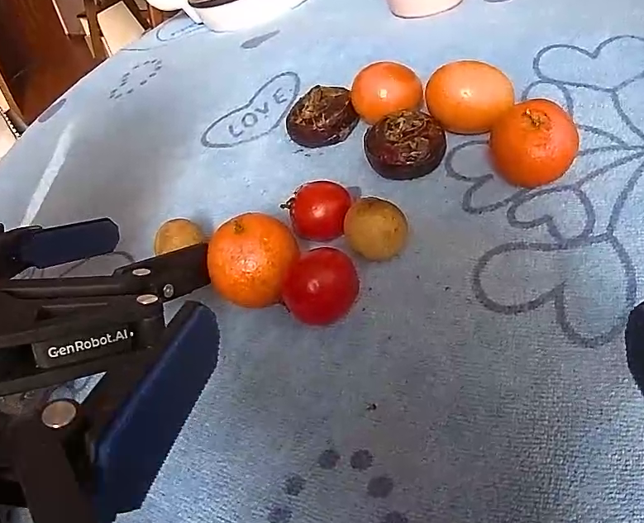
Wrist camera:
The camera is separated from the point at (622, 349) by 14 cm.
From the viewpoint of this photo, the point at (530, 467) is 13 cm away.
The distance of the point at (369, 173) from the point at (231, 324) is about 10 cm.
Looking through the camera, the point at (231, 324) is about 21 cm away.
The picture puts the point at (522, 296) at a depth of 17 cm.
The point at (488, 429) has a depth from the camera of 15 cm.
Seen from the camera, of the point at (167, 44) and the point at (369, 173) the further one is the point at (167, 44).
